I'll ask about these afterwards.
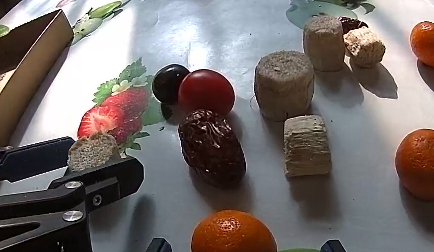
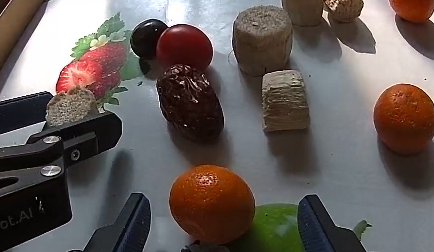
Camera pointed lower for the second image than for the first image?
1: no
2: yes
2
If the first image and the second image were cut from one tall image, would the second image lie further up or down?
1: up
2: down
2
